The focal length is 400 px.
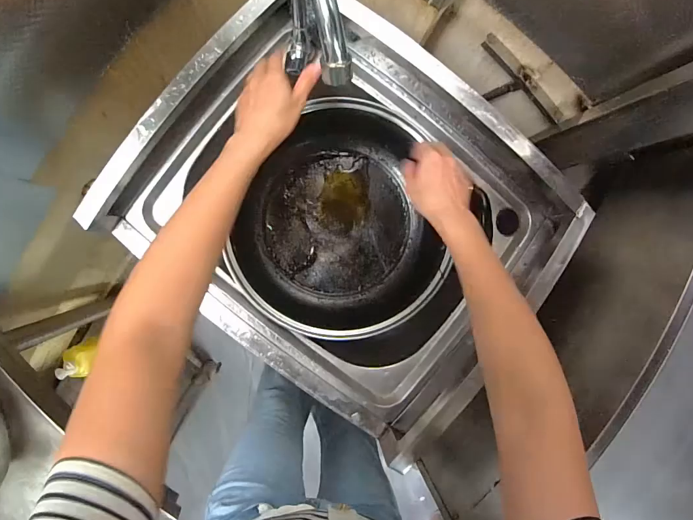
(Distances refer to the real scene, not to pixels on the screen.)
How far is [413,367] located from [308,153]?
15.11 inches

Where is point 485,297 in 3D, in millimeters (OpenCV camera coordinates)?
(130, 36, 360)

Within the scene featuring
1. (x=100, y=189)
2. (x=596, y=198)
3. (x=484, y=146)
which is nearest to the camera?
(x=100, y=189)

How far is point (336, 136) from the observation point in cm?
65.0

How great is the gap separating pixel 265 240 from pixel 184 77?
0.301 meters

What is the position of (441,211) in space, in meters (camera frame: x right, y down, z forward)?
(0.100, -0.050, 0.414)

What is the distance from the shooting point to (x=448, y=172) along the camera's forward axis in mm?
429

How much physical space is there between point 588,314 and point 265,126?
515 millimetres

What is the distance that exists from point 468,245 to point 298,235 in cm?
33.3

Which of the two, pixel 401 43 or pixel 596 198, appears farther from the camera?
pixel 596 198

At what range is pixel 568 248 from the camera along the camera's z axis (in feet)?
1.611

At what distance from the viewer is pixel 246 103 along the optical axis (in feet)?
1.297

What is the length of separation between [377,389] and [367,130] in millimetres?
408

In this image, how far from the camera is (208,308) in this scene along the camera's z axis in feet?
1.704

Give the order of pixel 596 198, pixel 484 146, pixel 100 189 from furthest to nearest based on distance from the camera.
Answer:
pixel 596 198 → pixel 484 146 → pixel 100 189

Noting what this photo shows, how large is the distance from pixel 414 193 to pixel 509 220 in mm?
213

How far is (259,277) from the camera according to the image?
646 millimetres

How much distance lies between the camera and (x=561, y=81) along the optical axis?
574mm

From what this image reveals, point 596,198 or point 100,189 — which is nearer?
point 100,189

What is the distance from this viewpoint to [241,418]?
1.203 m

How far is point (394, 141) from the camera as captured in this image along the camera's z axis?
638 mm

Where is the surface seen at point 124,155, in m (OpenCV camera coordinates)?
(-0.270, -0.125, 0.423)
